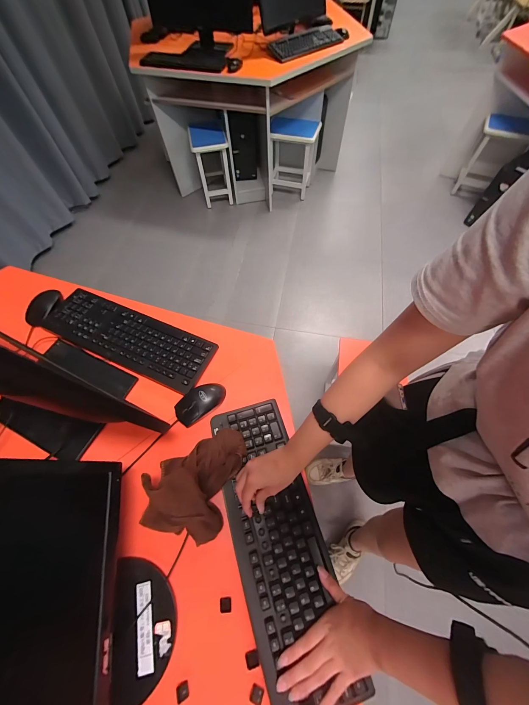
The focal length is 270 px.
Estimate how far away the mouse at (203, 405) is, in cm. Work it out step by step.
Opposite edges: (177, 420), (223, 386)
True size ≈ 11.6 cm
Apparent size = √((223 − 177)² + (420 − 386)²) = 57 px
Distance = focal length × true size ÷ apparent size = 270 × 11.6 ÷ 57 = 54.9 cm
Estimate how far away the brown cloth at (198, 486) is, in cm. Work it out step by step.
Opposite edges: (235, 430), (197, 545)
True size ≈ 21.1 cm
Apparent size = √((235 − 197)² + (545 − 430)²) = 121 px
Distance = focal length × true size ÷ apparent size = 270 × 21.1 ÷ 121 = 47.1 cm
